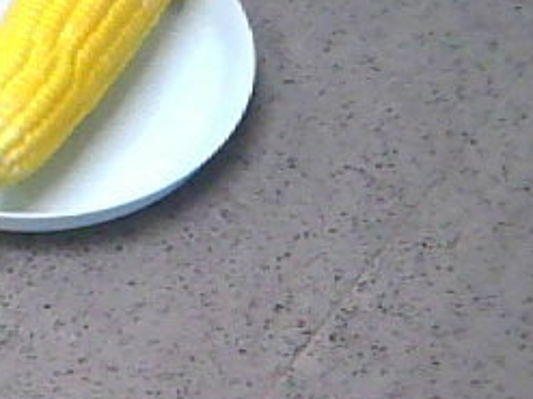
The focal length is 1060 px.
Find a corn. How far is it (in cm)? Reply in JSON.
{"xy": [89, 5], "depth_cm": 40.2}
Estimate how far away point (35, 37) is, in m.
0.389
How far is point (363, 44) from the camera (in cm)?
47.0
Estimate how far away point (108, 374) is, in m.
0.366
